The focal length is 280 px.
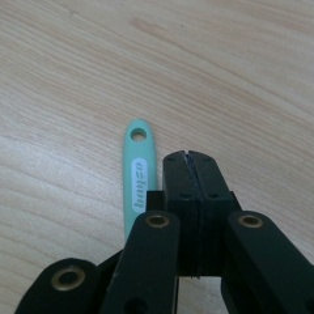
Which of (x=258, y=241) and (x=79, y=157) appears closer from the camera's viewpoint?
(x=258, y=241)

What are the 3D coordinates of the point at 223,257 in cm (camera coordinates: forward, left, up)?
(7.9, -1.8, -2.8)

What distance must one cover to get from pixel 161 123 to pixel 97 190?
0.148 ft

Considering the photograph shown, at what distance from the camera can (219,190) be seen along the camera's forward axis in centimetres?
8.1

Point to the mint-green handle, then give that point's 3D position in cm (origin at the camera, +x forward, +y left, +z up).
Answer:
(139, 172), at (12.8, 0.8, -0.7)

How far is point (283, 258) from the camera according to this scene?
0.06 m

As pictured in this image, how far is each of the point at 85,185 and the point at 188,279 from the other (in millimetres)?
60

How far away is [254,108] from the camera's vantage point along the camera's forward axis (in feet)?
0.48

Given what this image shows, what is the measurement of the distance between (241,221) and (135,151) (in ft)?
0.23

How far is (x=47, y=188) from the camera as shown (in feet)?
0.42

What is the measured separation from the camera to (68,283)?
57 mm

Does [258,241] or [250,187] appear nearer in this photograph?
[258,241]

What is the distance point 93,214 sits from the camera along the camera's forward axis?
0.411 feet

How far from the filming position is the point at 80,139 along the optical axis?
0.453ft

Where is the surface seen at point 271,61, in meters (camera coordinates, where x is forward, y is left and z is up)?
(0.158, -0.064, 0.053)

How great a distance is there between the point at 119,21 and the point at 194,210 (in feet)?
0.43

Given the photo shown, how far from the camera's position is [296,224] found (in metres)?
0.13

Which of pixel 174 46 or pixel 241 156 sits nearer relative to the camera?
pixel 241 156
